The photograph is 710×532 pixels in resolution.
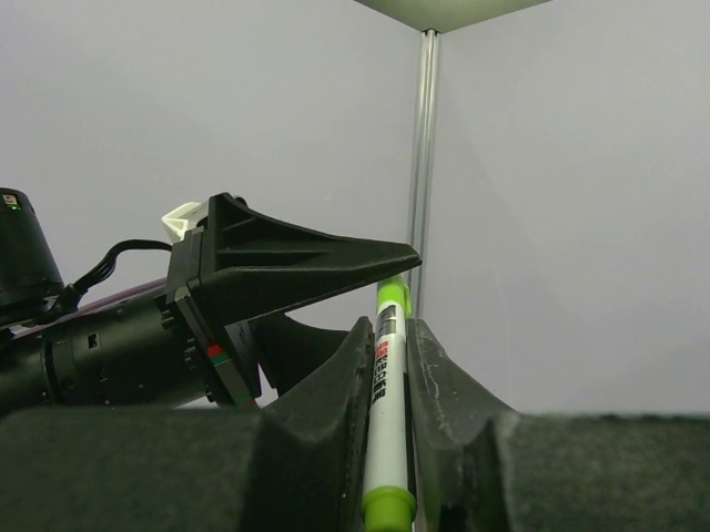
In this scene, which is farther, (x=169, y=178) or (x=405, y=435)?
(x=169, y=178)

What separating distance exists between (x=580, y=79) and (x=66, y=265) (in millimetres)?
773

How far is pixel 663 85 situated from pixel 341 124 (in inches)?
19.91

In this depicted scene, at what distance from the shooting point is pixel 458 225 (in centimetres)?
89.8

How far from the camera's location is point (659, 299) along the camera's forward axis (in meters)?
0.633

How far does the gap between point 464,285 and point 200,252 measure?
732 mm

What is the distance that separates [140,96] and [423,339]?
663 millimetres

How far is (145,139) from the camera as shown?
66.6 centimetres

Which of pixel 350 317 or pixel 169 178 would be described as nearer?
pixel 169 178

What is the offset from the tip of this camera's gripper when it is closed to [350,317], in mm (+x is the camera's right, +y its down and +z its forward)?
(-19, 74, 731)

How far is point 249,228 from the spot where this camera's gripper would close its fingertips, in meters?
0.107

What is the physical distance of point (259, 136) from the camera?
30.08 inches

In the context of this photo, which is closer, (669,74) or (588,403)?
(669,74)

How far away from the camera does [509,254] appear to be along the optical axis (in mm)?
816

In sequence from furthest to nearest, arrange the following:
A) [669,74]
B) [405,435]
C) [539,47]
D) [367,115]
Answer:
[367,115] → [539,47] → [669,74] → [405,435]

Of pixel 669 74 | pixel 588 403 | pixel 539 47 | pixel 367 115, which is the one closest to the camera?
pixel 669 74

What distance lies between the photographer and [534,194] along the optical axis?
78.1 cm

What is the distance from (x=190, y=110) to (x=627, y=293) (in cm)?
68.1

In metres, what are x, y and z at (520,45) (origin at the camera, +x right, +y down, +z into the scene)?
(0.286, -0.380, 0.807)

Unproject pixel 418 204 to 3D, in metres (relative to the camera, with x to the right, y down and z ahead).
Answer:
(0.128, -0.122, 0.952)

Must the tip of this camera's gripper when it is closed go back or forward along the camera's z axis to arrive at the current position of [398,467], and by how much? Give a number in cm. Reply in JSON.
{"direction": "back", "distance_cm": 5.8}

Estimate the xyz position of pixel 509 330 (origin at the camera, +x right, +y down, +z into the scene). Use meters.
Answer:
(0.269, 0.113, 0.814)

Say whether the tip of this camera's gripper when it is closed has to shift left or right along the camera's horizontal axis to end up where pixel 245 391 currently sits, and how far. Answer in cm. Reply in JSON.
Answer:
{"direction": "left", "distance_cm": 5.6}

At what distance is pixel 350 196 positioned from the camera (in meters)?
0.871

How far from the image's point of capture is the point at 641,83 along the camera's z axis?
2.152ft

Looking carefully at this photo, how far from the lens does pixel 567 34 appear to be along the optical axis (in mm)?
742

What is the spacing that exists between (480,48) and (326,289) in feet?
2.727
